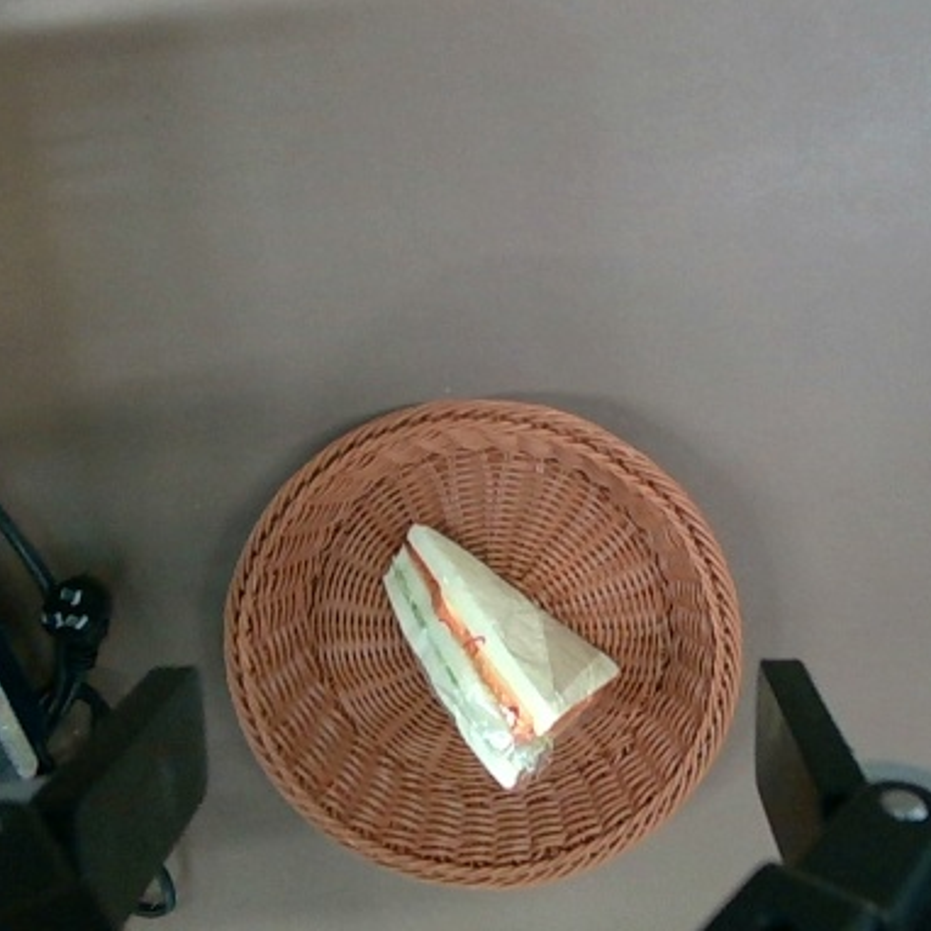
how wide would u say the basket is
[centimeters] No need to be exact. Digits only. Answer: 29
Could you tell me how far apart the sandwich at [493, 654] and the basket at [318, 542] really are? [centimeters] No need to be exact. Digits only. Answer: 14
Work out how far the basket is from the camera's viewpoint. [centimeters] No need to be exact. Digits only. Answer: 56
